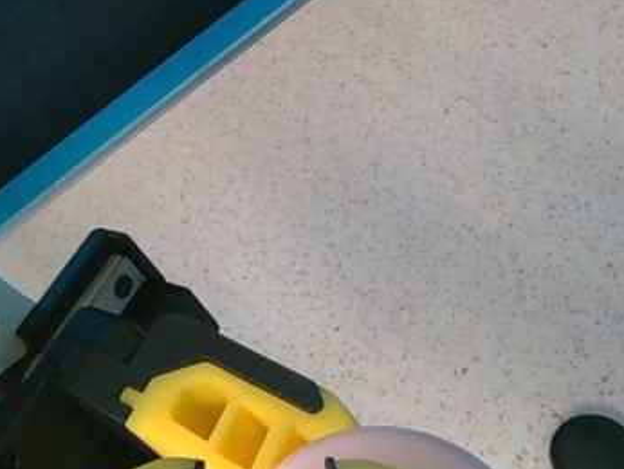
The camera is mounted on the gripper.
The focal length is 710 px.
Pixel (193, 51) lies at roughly 76.1 cm from the camera.
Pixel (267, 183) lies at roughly 61.7 cm from the camera.
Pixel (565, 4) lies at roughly 64.7 cm from the camera.
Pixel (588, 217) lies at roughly 52.5 cm from the camera.
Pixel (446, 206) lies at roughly 56.0 cm from the camera.
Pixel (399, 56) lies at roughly 66.3 cm from the camera.
